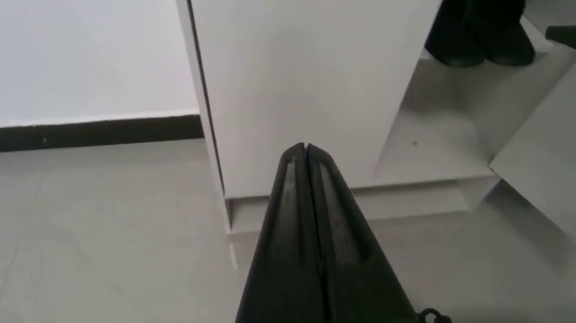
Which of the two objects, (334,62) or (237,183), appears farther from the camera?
(237,183)

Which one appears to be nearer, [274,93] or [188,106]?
[274,93]

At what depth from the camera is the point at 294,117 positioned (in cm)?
43.6

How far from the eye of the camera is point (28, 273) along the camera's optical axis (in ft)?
1.927

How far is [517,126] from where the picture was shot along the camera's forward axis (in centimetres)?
55.9

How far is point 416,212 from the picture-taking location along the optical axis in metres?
0.706

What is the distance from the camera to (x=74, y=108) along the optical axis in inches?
26.49

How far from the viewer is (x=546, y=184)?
52.3cm

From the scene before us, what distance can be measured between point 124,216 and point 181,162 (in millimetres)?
157

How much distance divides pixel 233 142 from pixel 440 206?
47.8cm

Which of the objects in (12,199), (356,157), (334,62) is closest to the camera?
(334,62)

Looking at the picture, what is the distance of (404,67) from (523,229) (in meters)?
0.516

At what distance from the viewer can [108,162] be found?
2.360 feet

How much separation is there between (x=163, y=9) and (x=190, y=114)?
0.218 m

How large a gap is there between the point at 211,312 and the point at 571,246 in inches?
27.53

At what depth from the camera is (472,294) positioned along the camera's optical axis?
62.3 cm

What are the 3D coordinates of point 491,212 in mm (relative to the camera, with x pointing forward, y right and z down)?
(720, 416, 105)

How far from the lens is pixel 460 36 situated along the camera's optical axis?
46.5cm

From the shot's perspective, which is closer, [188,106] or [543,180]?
[543,180]

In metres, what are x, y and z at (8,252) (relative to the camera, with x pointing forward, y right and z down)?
(0.605, -0.509, 0.165)

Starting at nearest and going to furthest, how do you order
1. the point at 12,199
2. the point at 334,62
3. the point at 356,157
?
the point at 334,62
the point at 356,157
the point at 12,199

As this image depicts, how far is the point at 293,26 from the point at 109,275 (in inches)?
20.71

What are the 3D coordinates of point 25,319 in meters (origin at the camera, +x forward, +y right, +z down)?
(0.545, -0.432, 0.260)
